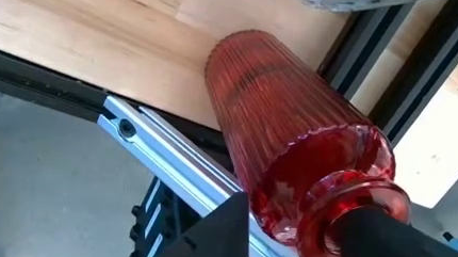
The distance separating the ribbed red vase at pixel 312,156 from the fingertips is 1.8 centimeters.
